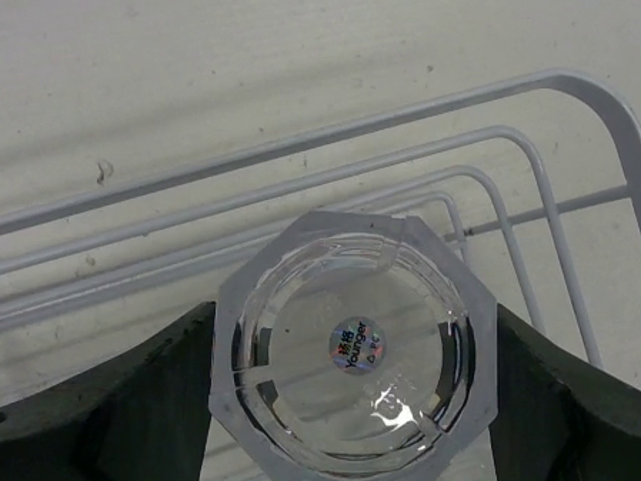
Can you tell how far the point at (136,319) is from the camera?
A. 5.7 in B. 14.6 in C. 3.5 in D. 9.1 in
D
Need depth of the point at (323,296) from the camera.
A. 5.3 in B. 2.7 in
A
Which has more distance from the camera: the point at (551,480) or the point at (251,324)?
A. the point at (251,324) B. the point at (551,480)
A
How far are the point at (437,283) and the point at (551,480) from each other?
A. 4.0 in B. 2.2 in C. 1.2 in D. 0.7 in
B
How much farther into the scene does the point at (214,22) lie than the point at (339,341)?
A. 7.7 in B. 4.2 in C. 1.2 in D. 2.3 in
B
